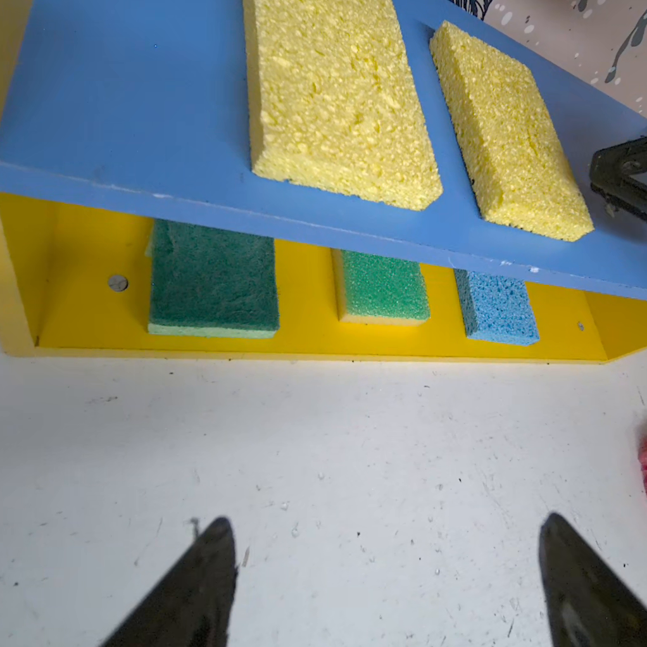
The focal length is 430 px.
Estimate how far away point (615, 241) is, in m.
0.28
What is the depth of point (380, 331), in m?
0.32
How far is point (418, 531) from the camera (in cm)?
28.4
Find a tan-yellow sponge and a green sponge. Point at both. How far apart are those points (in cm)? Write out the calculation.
Tan-yellow sponge: pixel (339, 136), depth: about 15.8 cm
Green sponge: pixel (213, 268), depth: about 25.0 cm
Gap across the image: about 9.4 cm
Depth gap = 25.0 - 15.8 = 9.2 cm
Straight-line distance = sqrt(gap across the image^2 + depth gap^2) = sqrt(9.4^2 + 9.2^2) = 13.2 cm
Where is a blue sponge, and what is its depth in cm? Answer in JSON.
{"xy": [496, 305], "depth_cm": 37.7}
